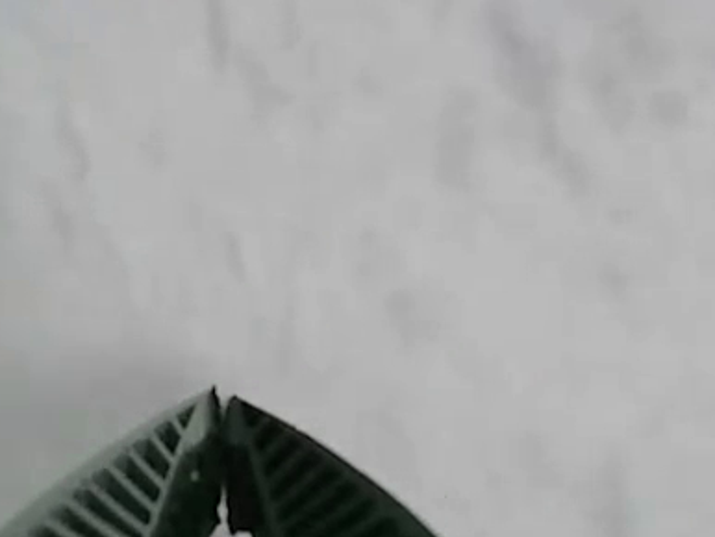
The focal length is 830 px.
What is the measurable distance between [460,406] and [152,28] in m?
0.087

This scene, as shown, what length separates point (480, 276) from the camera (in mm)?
143

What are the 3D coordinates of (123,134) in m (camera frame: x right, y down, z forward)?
(-0.043, -0.025, 0.149)

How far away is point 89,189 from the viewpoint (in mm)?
148

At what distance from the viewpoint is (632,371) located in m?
0.141

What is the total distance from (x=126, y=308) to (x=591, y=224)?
0.266 ft

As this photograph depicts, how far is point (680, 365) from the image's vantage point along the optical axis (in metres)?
0.141

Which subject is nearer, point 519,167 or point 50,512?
point 50,512

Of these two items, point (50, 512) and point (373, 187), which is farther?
point (373, 187)

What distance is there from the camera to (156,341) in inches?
5.63

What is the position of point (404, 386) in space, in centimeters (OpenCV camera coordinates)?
(0.8, 1.9, 13.9)

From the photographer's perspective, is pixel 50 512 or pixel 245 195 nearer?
pixel 50 512

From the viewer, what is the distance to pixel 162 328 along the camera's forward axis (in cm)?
14.3

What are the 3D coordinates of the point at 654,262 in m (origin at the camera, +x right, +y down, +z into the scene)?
(0.049, -0.001, 0.144)

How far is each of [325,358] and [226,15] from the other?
0.065m

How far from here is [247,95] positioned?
0.149 meters

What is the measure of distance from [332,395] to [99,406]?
0.134ft

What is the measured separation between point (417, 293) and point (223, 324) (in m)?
0.034

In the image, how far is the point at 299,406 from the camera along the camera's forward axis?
0.142 metres

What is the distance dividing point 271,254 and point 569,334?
0.169ft

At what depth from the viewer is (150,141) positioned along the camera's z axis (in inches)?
5.85
